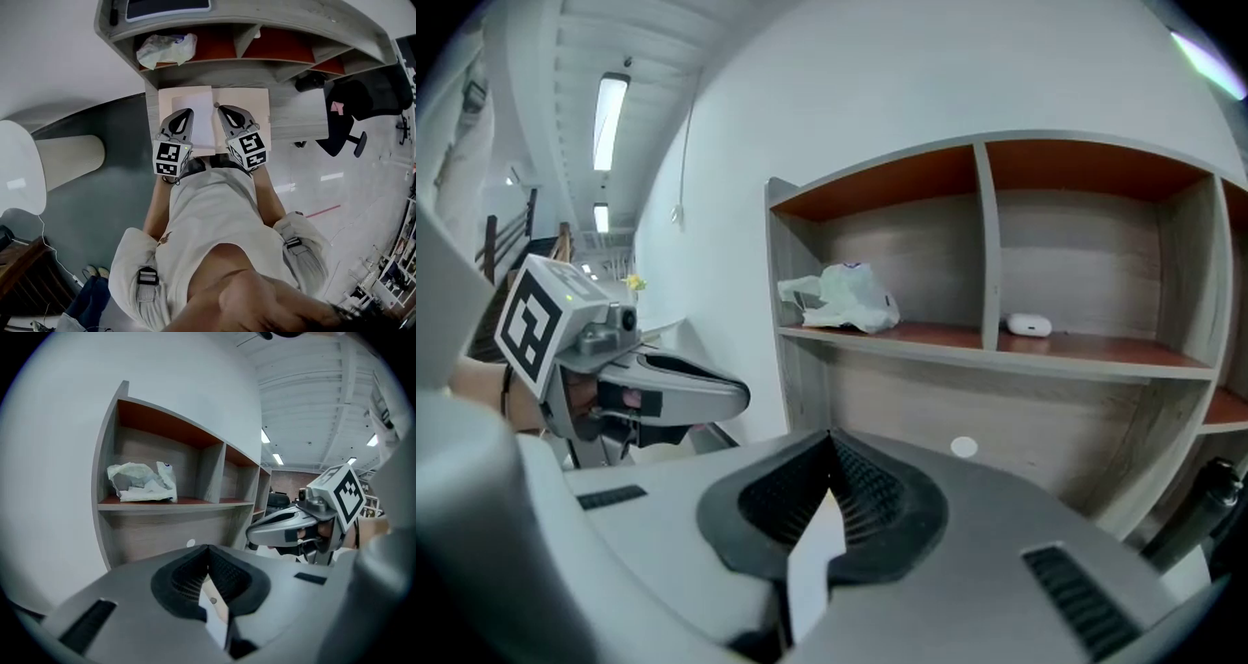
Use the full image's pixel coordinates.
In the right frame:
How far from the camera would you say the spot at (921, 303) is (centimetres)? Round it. Close to 33 cm.
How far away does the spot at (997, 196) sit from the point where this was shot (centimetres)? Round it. Roughly 22 cm.
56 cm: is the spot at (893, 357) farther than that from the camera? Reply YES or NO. NO
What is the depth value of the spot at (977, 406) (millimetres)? The camera is 296 mm from the spot at (977, 406).
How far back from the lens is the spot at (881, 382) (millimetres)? About 403 mm.
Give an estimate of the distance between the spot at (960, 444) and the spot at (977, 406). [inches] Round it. Around 4 in.
